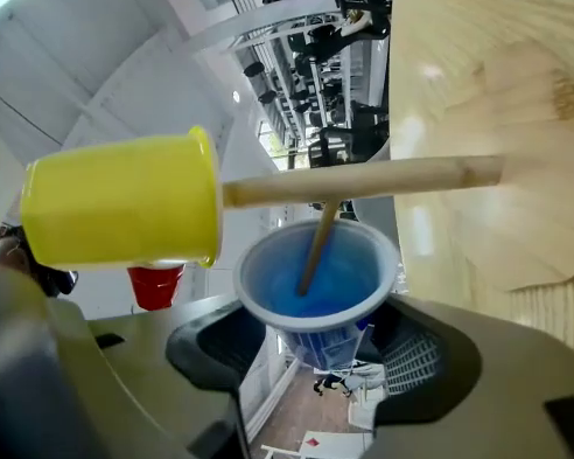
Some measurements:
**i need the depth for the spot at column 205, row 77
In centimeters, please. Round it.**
230 cm

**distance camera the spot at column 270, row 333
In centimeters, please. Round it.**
445 cm

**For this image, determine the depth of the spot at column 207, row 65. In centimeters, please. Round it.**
211 cm

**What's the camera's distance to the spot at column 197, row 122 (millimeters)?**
2504 mm

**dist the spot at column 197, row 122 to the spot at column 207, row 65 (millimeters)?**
947 mm

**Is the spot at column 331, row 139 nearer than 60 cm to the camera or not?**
nope

